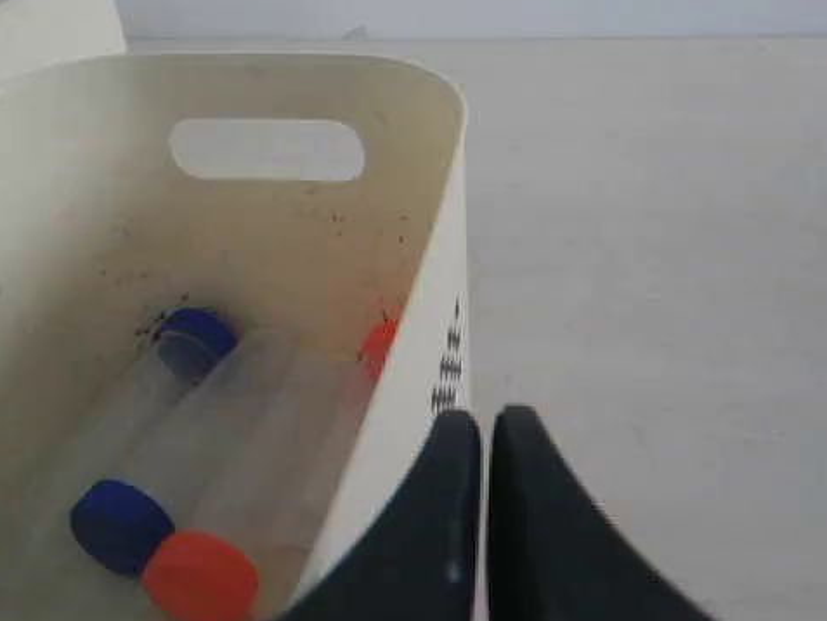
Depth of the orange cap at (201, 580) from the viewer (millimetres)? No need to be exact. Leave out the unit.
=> 268
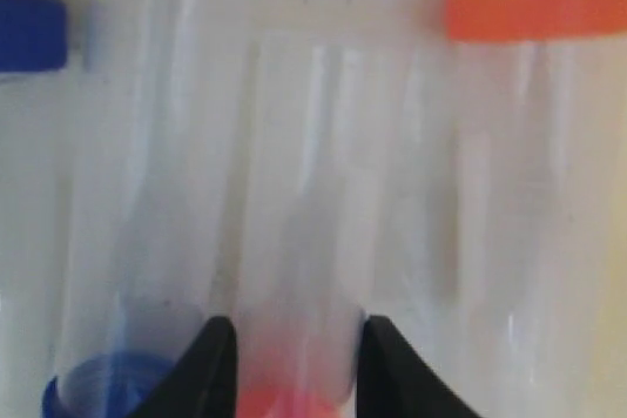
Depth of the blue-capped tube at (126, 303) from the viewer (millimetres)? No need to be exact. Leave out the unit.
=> 123
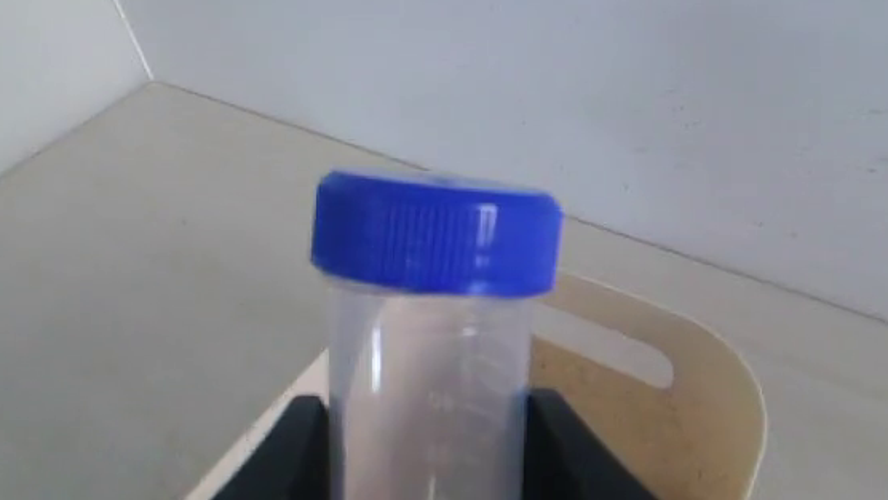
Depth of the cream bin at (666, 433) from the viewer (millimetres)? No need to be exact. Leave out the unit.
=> 388
